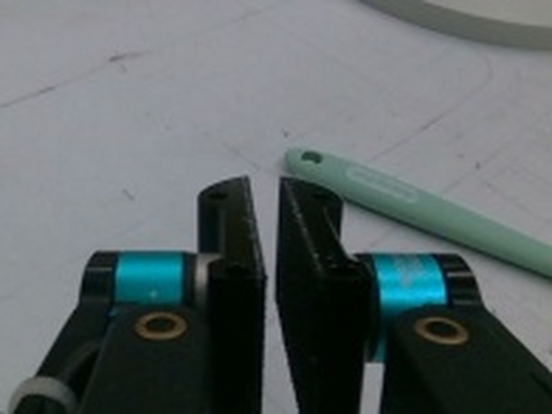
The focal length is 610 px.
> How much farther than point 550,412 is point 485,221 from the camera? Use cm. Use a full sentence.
Along the optical axis, point 485,221 is offset behind point 550,412 by 14.1 centimeters.
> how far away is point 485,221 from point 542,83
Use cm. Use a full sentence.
The straight-line distance between point 542,83 and point 485,221 is 11.2 centimeters.
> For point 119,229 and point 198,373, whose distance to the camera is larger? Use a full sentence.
Looking at point 119,229 and point 198,373, the one further back is point 119,229.
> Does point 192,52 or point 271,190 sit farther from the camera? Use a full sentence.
Between point 192,52 and point 271,190, the one lying at greater depth is point 192,52.
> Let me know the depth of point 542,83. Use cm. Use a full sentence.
By my estimate, point 542,83 is 28.3 centimeters from the camera.
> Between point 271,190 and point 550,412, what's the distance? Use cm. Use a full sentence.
As the crow flies, point 271,190 to point 550,412 is 14.9 centimeters.
